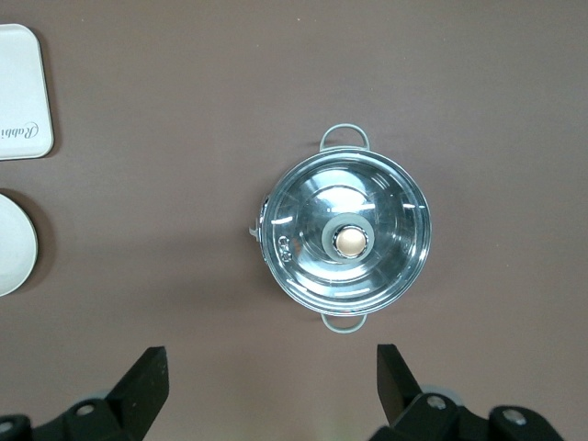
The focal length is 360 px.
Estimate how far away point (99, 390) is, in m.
0.677
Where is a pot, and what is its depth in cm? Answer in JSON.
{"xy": [347, 238], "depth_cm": 45.4}
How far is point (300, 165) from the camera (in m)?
0.497
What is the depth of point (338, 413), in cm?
67.7
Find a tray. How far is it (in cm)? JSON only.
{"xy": [23, 91], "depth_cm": 61.0}
